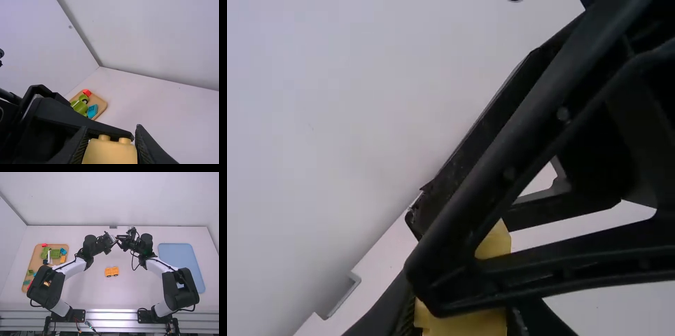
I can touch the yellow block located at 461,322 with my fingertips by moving 0.001 m to the right, 0.001 m down and 0.019 m back.
